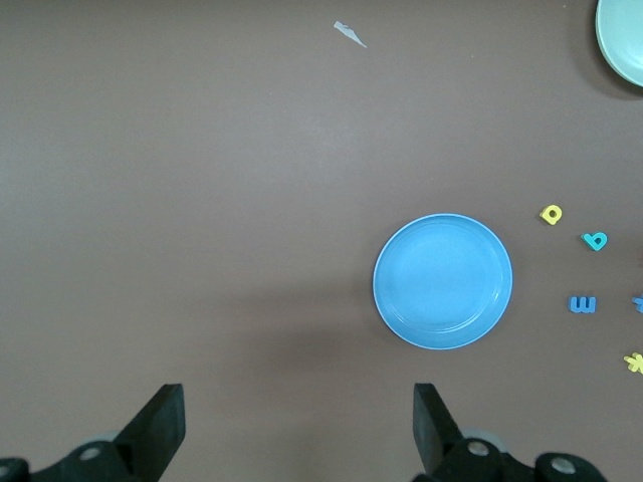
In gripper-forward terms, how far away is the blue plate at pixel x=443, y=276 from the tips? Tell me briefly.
40.4 cm more.
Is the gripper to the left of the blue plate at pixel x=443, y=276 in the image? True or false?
True.
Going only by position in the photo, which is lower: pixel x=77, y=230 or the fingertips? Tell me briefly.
In the photo, the fingertips appear lower than pixel x=77, y=230.
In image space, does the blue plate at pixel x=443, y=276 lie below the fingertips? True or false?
False.
